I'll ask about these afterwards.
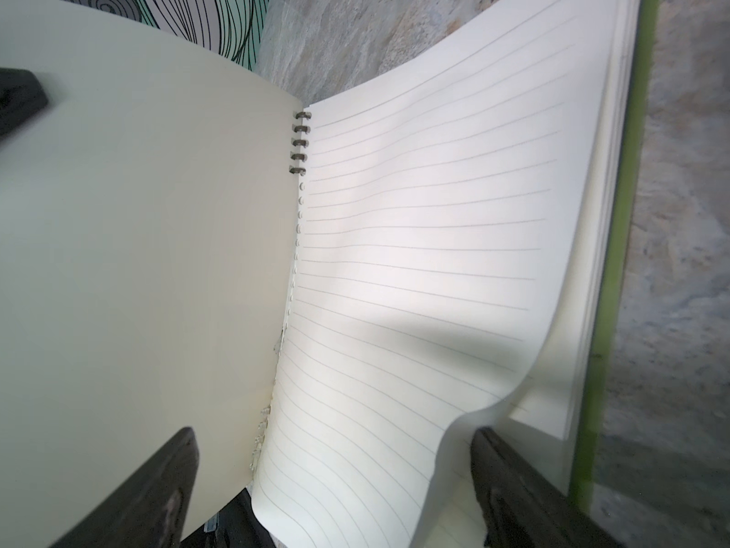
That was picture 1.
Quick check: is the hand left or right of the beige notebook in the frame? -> right
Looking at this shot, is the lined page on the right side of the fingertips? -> yes
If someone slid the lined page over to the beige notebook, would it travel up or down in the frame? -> down
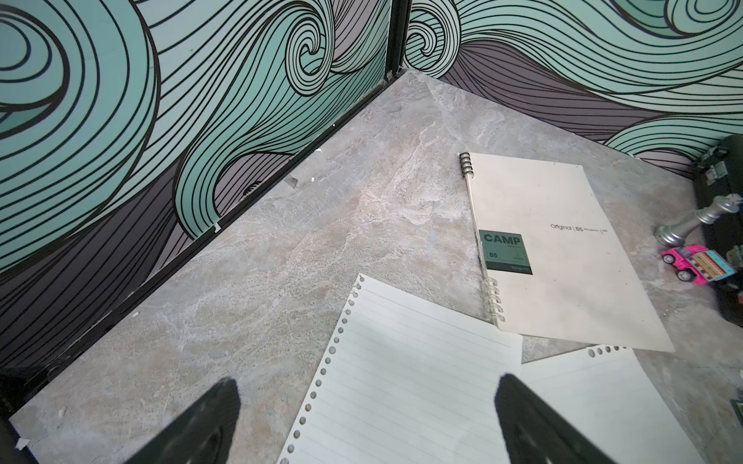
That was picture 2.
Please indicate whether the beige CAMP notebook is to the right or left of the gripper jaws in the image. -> right
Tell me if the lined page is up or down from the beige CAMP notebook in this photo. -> down
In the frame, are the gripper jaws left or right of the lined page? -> left
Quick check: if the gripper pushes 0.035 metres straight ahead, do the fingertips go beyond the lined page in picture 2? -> no
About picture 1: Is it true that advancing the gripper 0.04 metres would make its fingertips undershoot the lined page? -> yes
